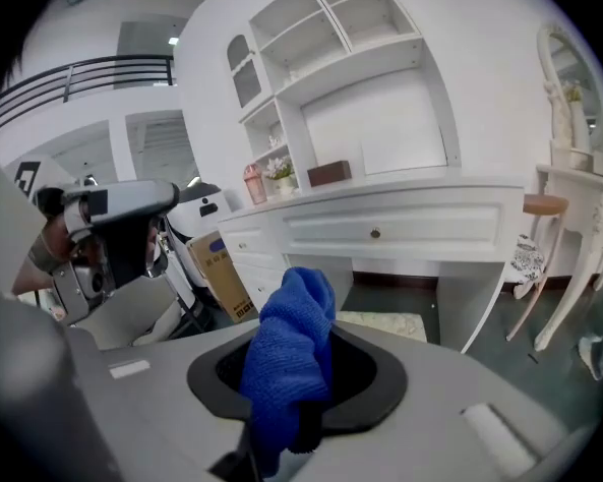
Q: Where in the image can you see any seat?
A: column 384, row 325
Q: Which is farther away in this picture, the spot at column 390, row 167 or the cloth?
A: That would be the spot at column 390, row 167.
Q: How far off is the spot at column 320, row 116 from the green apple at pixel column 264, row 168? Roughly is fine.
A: I can't spot any green apple.
